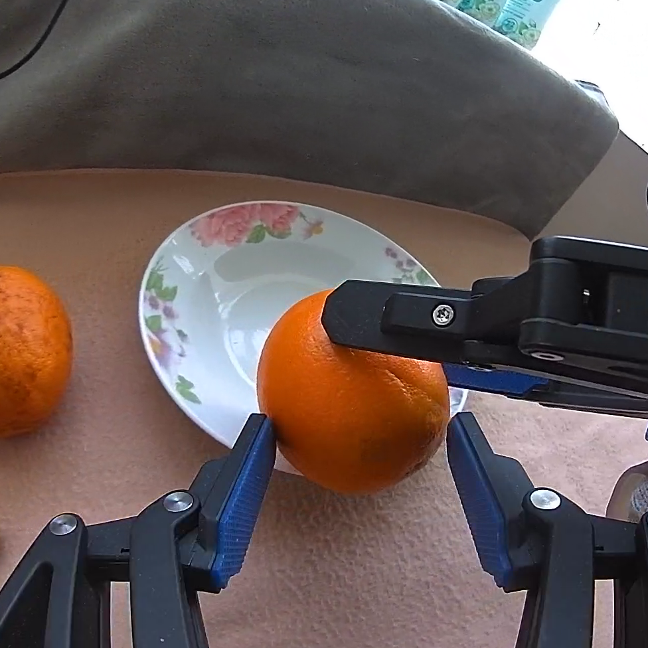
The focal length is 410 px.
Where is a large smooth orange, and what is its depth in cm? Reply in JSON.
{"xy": [356, 419], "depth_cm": 11.0}
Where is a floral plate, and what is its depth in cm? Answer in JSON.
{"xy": [228, 272], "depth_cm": 22.5}
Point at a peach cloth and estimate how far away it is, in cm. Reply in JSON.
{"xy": [360, 619], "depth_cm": 13.6}
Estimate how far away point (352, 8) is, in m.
0.209
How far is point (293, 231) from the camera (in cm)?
25.9
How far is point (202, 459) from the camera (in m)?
0.162
